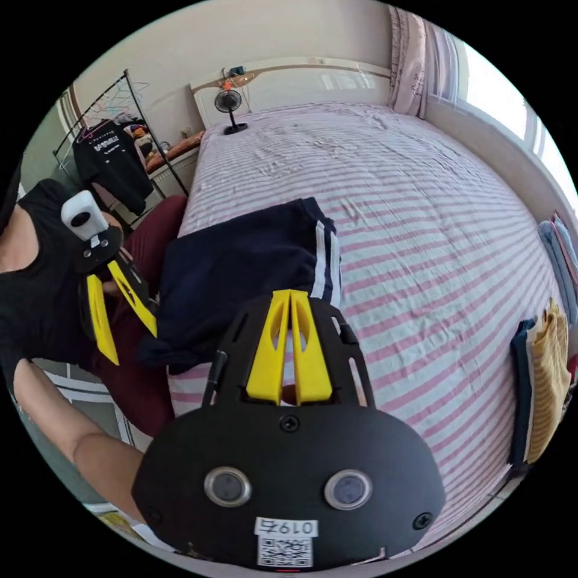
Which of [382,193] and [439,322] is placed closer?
[439,322]

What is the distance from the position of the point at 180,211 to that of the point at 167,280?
0.442 metres

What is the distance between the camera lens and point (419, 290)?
243 mm

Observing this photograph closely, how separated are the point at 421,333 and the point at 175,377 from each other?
16.15 inches

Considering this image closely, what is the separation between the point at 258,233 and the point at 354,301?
0.680 feet

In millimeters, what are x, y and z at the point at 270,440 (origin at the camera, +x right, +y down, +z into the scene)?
(-6, 45, 39)

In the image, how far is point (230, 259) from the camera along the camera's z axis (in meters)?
0.277

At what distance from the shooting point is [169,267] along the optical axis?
0.285 m

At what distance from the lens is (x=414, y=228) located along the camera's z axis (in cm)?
30.1

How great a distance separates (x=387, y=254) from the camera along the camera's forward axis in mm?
281

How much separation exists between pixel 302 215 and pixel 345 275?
137mm

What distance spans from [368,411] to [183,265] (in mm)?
350

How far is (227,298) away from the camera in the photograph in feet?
0.783

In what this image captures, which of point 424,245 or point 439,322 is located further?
point 424,245

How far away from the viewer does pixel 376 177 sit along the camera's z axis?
1.301 ft

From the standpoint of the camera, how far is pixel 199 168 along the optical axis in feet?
1.976

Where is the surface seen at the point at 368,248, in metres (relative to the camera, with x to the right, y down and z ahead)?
(0.147, -0.084, 0.293)

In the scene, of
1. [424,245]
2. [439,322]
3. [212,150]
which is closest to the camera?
[439,322]

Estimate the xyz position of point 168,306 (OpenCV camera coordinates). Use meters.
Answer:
(-0.210, 0.024, 0.244)

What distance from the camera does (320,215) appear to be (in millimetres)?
286

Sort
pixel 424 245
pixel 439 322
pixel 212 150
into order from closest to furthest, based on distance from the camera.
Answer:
pixel 439 322 < pixel 424 245 < pixel 212 150

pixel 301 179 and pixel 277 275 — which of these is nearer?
pixel 277 275

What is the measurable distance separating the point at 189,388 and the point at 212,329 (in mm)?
116
